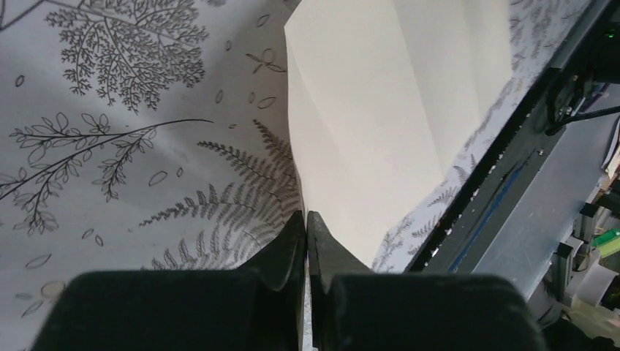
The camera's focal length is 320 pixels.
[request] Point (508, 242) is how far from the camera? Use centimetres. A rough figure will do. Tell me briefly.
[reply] 46 cm.
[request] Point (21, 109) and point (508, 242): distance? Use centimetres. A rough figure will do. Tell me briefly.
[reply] ~54 cm
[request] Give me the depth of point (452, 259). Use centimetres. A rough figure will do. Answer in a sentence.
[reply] I'd say 35 cm.
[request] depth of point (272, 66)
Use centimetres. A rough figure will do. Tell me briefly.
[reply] Roughly 15 cm from the viewpoint.
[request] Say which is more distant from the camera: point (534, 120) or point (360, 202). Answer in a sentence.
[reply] Point (534, 120) is farther.
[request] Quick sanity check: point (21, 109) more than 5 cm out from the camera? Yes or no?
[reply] yes
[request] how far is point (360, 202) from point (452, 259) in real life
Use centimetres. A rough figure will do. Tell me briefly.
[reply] approx 20 cm
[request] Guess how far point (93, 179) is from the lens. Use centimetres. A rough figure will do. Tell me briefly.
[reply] 12 cm.
